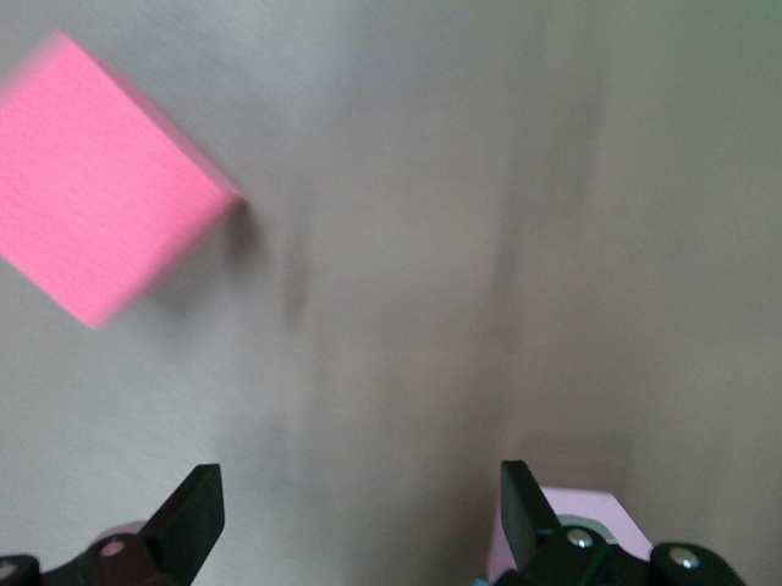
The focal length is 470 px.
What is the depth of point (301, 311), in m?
0.215
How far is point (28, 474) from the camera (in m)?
0.207
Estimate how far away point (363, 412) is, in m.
0.231
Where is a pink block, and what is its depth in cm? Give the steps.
Pixel: (110, 194)
Endpoints: (6, 258), (157, 108)
Size in the image = sqrt((157 - 6)^2 + (258 - 108)^2) = 213 px
Physical size: about 6.2 cm
Depth = focal length * physical size / size in the image = 470 * 6.2 / 213 = 13.7 cm
